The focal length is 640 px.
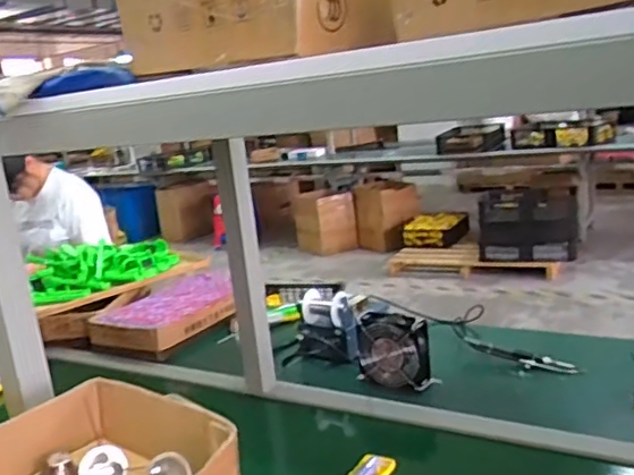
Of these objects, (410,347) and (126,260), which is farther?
(126,260)

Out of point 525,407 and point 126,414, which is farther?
point 525,407

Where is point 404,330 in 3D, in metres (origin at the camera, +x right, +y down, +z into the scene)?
(0.144, 0.155, 1.071)

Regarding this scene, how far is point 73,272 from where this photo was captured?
1.578m

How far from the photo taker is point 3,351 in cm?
71.4

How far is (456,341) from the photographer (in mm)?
1237

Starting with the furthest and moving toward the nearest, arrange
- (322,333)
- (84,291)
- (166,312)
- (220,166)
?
(84,291) > (166,312) > (322,333) > (220,166)

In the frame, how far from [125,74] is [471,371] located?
0.873m

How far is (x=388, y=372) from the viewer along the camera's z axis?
3.576ft

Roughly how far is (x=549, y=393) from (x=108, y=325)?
884 millimetres

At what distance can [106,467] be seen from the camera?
0.611 meters

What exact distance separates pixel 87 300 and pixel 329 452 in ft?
2.298

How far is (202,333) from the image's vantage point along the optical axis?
56.62 inches

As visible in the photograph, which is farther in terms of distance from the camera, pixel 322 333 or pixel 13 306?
pixel 322 333

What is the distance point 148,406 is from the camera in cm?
66.3

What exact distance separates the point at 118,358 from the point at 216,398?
29.2cm

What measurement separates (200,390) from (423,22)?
913 millimetres

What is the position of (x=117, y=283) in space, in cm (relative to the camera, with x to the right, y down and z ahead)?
(-50.3, 11.7, 159.3)

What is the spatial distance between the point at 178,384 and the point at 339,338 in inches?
13.67

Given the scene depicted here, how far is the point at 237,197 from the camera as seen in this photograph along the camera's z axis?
3.448 ft

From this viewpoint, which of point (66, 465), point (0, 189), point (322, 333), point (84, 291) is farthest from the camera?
point (84, 291)

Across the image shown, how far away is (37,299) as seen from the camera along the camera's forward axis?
158.6 centimetres

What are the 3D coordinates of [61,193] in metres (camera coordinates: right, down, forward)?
(-0.830, -0.143, 2.053)
